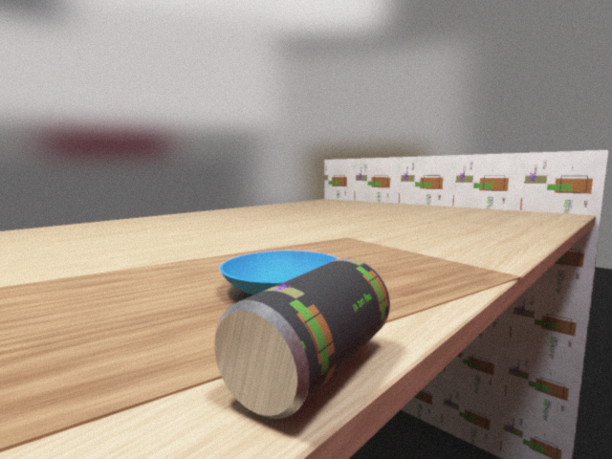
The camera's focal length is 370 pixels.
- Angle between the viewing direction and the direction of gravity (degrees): 81
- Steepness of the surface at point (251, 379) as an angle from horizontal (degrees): 90
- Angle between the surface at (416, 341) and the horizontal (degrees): 0
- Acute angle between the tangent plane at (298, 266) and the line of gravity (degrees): 51
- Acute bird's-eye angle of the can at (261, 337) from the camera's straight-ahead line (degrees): 33
